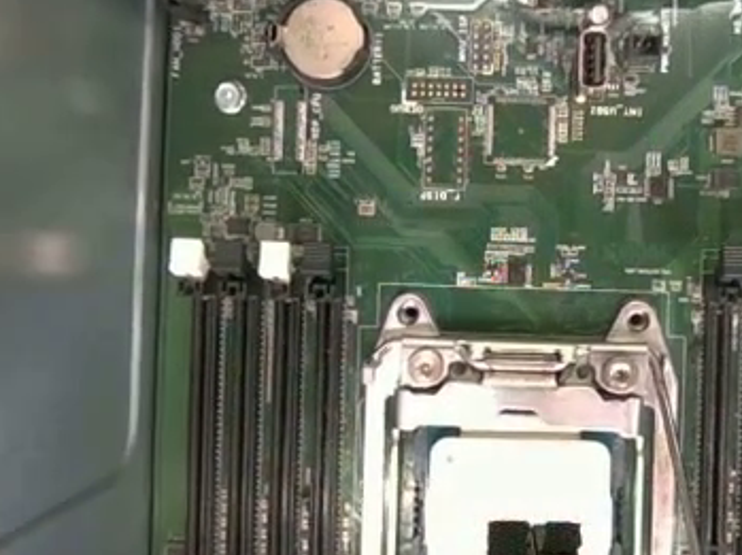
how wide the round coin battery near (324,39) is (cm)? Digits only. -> 2.2
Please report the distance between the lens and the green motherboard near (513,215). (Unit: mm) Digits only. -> 207
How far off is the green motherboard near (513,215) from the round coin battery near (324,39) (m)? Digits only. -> 0.062
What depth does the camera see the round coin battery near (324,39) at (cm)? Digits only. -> 20.3
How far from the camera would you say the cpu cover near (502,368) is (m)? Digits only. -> 0.201
